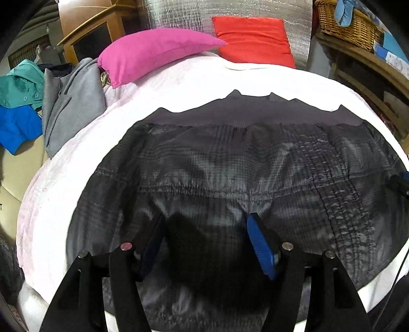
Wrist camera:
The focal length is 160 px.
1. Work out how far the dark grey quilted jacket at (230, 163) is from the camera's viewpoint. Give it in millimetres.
~146 millimetres
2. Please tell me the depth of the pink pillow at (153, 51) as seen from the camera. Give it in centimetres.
~30.5 centimetres
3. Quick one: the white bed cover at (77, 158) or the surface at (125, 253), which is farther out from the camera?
the white bed cover at (77, 158)
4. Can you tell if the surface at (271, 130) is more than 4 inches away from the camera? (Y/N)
Y
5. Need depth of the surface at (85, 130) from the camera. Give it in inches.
~13.6 inches
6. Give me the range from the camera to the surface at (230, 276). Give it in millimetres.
~89 millimetres
